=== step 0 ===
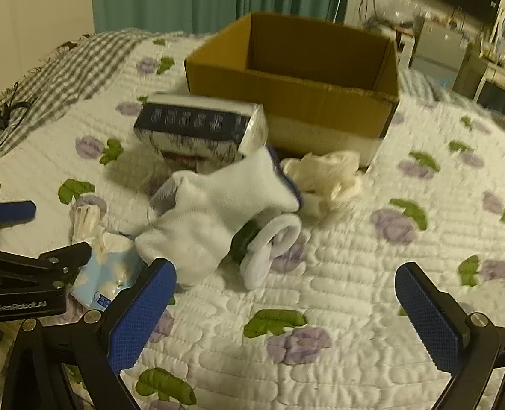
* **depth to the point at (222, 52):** 291 mm.
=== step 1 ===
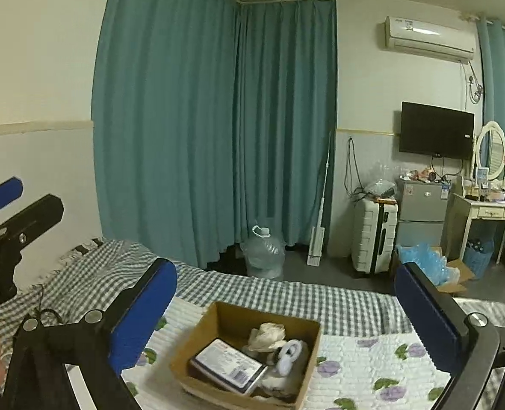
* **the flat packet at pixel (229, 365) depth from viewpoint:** 398 mm.
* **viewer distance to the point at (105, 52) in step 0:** 367 mm.
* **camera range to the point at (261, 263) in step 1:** 1790 mm.
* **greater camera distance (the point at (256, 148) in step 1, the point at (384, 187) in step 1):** The point at (256, 148) in step 1.
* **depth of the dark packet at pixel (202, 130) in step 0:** 205 mm.
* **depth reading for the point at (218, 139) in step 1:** 2042 mm.
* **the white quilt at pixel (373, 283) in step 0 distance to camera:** 196 mm.
